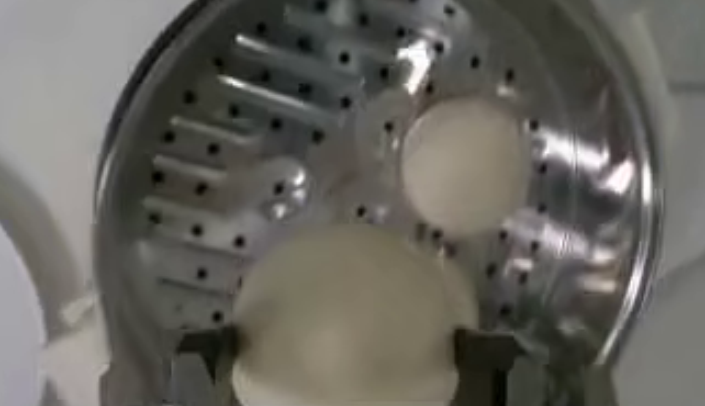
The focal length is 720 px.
Compute the norm of the vector from the surface at [378, 99] to the surface at [605, 323]. A rough figure will do.
18 centimeters.
Given 50 centimeters, is the surface at [378, 99] nearer the camera than that?
Yep.
What distance separates the surface at [236, 244] from the camera? A rough figure will do.
40 centimeters.
Depth reading at the surface at [605, 323]? A rough figure will do.
42 centimeters.
dist the surface at [657, 209] to the surface at [152, 233]? A rough figure will do.
27 centimeters.
Okay, the surface at [152, 233] versus the surface at [688, 224]: which one's closer to the camera?
The surface at [152, 233].
Is the surface at [143, 194] less than 60 centimeters away from where the picture was taken?
Yep.
